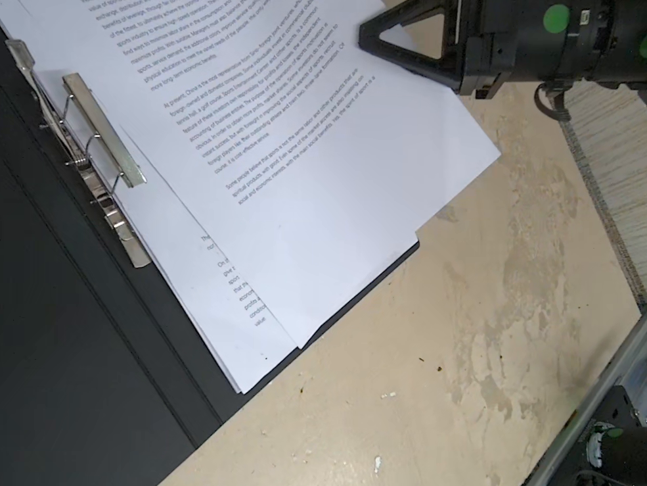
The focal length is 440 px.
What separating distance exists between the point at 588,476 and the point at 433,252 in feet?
0.905

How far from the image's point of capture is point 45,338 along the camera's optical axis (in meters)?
0.234

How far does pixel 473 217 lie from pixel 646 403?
356mm

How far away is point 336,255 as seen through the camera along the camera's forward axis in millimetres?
352

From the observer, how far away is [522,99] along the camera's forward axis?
1.953ft

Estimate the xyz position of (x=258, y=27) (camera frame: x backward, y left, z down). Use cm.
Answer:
(-37.5, 5.1, -16.0)

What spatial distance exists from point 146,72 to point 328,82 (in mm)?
154

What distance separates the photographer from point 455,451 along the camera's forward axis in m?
0.361

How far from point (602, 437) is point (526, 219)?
0.788 ft

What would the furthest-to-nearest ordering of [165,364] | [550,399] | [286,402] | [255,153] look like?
[550,399] → [255,153] → [286,402] → [165,364]

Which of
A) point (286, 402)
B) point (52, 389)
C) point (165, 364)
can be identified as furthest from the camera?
point (286, 402)

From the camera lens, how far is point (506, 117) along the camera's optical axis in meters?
0.558

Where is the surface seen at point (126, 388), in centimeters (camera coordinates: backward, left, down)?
(-24.6, 11.1, 7.8)

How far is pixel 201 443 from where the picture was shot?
0.841 feet

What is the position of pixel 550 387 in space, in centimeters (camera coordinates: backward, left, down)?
(-45.5, -24.7, 14.7)

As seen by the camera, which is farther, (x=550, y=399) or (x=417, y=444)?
(x=550, y=399)

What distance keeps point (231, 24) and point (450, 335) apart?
30.5 centimetres

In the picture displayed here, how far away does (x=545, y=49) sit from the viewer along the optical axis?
29.1 centimetres

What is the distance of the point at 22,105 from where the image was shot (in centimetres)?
26.5

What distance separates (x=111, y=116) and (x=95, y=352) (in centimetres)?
13.7

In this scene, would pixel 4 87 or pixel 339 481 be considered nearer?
pixel 4 87

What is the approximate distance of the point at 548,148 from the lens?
0.598 m

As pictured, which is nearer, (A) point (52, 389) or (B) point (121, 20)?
(A) point (52, 389)
